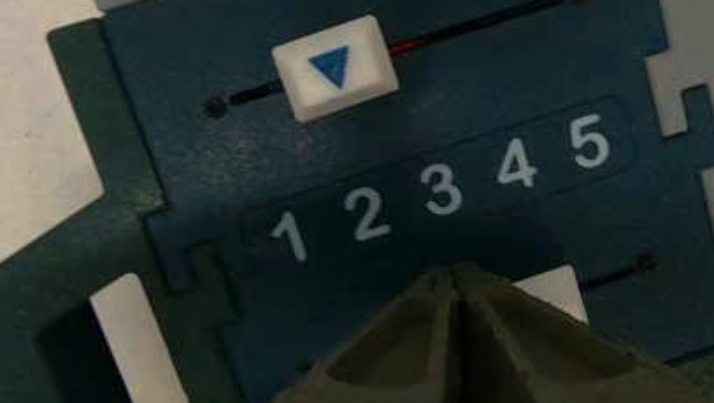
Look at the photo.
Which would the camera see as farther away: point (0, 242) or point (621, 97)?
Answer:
point (0, 242)
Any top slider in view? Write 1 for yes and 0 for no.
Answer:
1
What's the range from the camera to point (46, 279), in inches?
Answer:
5.8
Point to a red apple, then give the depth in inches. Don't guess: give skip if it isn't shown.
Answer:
skip
